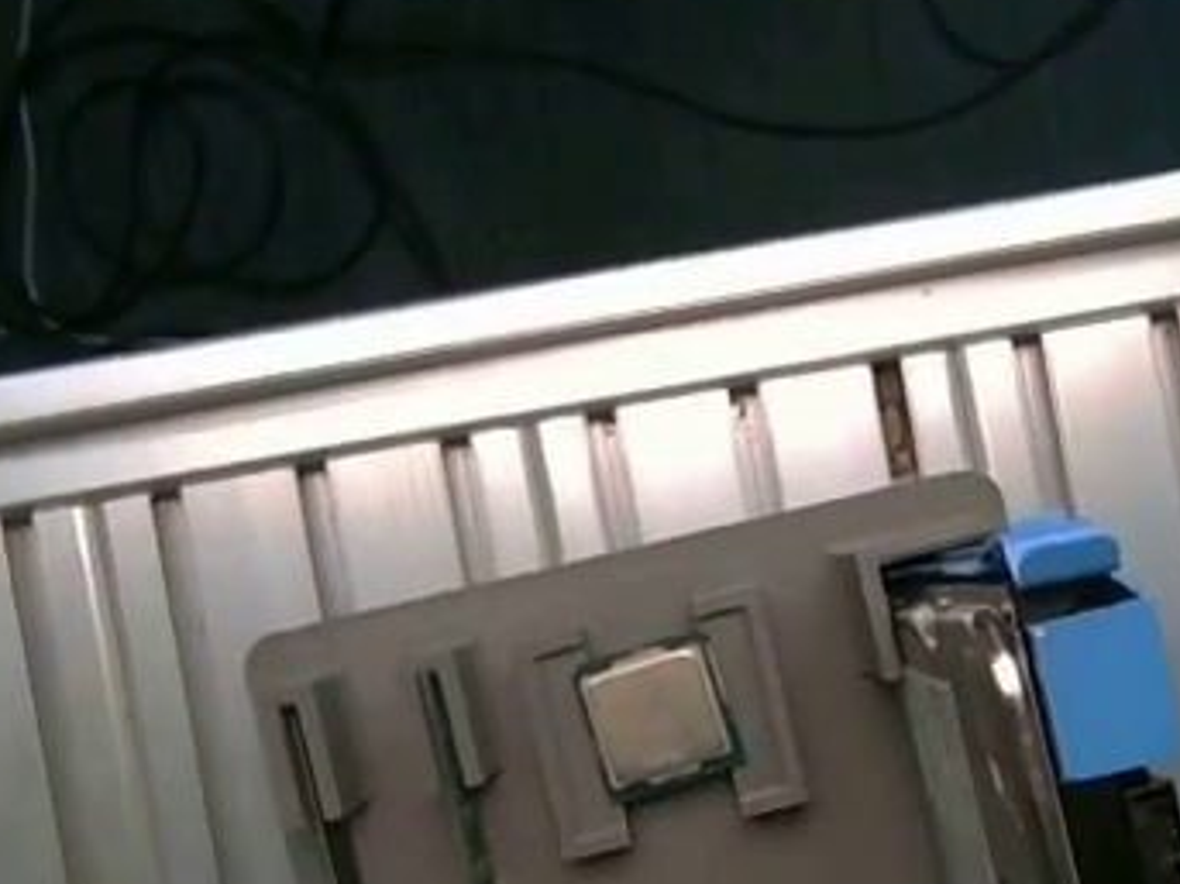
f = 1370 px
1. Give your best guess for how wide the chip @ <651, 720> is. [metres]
0.035 m.
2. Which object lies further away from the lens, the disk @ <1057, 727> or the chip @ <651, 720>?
The chip.
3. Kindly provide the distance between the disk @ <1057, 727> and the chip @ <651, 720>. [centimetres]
15.9 cm.
